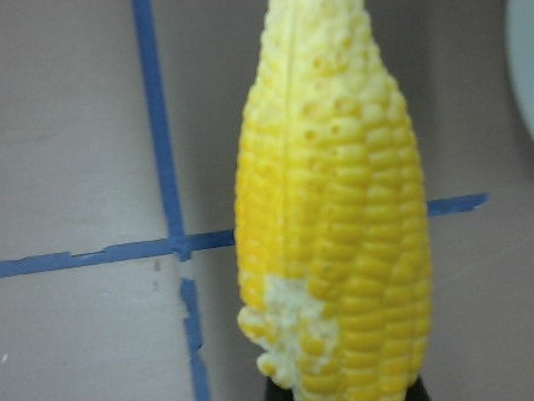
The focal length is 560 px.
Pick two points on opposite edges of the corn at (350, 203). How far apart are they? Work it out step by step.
Actual span ≈ 4.3 cm
Edges: (236, 203), (423, 203)
Span in pixels = 423 - 236 = 187 px
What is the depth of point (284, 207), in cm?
11.9
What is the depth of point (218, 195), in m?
0.34
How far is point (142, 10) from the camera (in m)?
0.31
